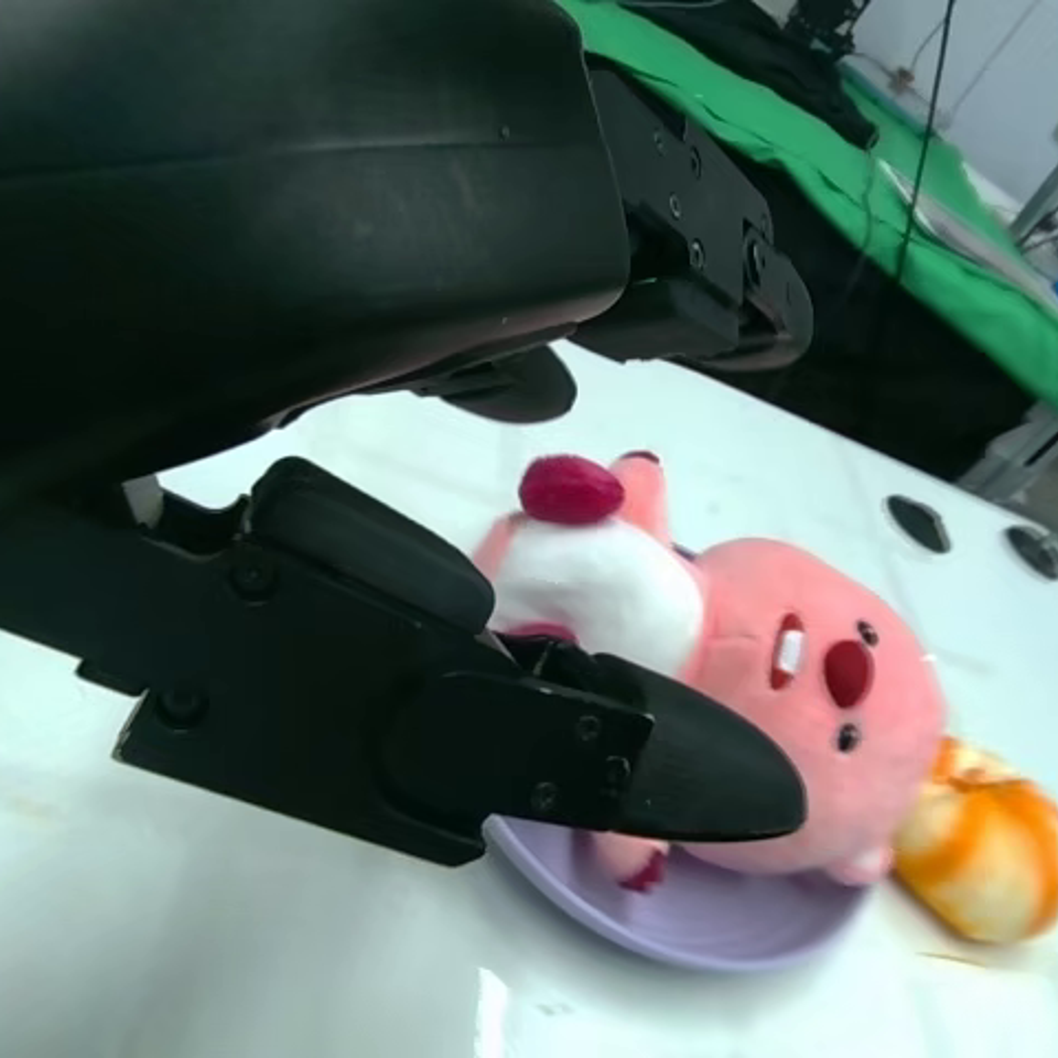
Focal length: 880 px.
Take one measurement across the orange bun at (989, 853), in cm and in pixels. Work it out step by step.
True span ~ 8.1 cm
Edges: (951, 931), (1027, 779)
Span in the image = sqrt((1027 - 951)**2 + (931 - 779)**2) = 170 px
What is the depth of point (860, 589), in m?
0.33
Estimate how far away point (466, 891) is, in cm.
27.9
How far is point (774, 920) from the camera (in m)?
0.31
